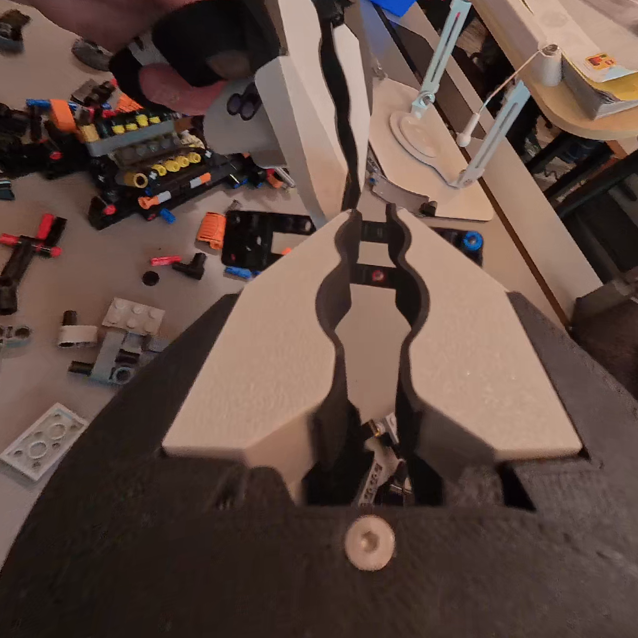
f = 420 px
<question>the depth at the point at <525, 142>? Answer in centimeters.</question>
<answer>204.1</answer>
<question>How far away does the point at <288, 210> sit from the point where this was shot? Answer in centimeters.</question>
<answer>31.5</answer>
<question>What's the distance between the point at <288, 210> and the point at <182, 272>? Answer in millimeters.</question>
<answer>100</answer>
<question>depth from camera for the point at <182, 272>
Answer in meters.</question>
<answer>0.252</answer>
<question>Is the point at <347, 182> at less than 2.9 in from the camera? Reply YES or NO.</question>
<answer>NO</answer>
